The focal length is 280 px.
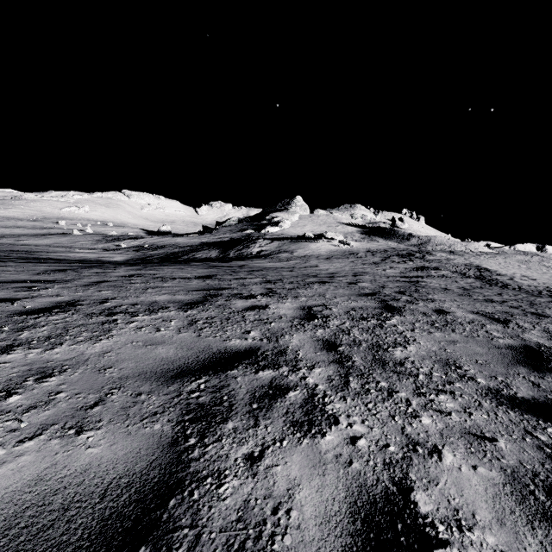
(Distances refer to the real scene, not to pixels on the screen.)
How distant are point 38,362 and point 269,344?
2.28 meters

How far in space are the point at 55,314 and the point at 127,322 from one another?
3.51 feet

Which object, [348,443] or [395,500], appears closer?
[395,500]

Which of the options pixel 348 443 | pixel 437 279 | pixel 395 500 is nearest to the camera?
pixel 395 500

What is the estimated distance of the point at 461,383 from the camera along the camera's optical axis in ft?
9.16

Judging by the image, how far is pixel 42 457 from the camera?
1.51m

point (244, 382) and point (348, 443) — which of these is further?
point (244, 382)

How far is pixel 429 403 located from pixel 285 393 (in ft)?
4.10

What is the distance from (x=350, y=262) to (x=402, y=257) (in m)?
7.33

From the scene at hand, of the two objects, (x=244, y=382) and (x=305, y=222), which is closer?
(x=244, y=382)

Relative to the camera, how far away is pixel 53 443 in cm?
161

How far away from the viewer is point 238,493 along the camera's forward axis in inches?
54.9

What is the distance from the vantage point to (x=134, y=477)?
1437 mm

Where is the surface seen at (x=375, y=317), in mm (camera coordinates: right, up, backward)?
(1862, -782, -5160)

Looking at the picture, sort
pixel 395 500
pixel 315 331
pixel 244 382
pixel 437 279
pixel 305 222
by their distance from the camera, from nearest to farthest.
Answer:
pixel 395 500 < pixel 244 382 < pixel 315 331 < pixel 437 279 < pixel 305 222

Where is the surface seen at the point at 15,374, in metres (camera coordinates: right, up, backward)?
(-2.15, -0.82, -2.29)

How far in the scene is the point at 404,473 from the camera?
1.61m

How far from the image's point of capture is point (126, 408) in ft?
6.50

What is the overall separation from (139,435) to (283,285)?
22.4 ft

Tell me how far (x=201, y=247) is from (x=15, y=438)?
37118 mm

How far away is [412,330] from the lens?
4512mm

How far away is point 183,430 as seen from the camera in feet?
5.92

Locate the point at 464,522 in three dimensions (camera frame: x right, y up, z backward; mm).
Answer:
(919, -1201, -1346)
